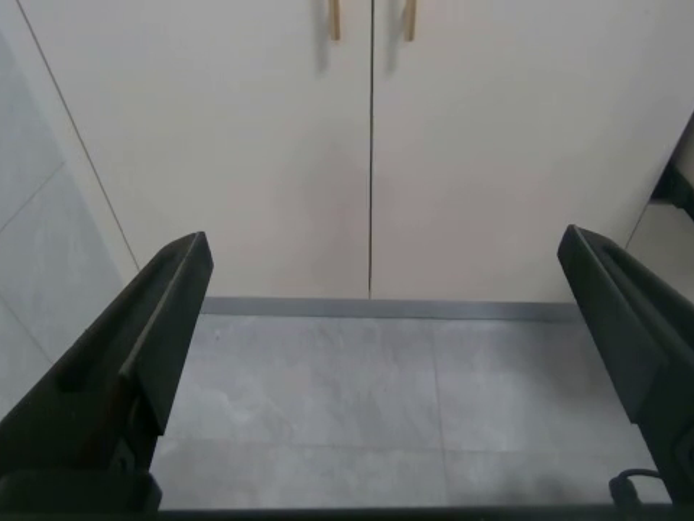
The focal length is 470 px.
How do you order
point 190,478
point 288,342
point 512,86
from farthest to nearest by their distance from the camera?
point 288,342, point 190,478, point 512,86

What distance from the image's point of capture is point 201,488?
760 mm

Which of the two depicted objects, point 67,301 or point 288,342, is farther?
point 288,342

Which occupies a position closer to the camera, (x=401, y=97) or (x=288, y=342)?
(x=401, y=97)

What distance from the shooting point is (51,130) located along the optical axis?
0.65 meters

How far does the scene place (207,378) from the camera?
0.91 meters

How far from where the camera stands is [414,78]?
0.59 metres

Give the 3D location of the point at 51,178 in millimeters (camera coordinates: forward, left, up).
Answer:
(657, 409, 113)

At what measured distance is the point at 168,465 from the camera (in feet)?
2.58

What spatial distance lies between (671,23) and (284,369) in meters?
0.79

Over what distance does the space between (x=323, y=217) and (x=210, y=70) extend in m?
0.27

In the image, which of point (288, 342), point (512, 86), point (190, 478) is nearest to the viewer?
point (512, 86)

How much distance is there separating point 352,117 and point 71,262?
0.47m

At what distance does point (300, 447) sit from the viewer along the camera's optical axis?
0.81 meters

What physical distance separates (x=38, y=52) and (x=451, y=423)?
823 mm

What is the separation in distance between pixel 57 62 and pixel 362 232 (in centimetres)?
47.2

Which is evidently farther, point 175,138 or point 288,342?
point 288,342

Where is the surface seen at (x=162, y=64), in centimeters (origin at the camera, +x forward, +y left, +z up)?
(59.1, 22.8, 24.3)

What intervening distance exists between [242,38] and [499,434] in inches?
28.87

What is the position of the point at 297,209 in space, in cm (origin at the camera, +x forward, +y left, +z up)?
(74.6, 7.7, 8.0)

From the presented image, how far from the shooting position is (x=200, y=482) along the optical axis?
2.514 ft

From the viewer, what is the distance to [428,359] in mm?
933

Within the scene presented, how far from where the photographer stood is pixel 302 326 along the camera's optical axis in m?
1.00
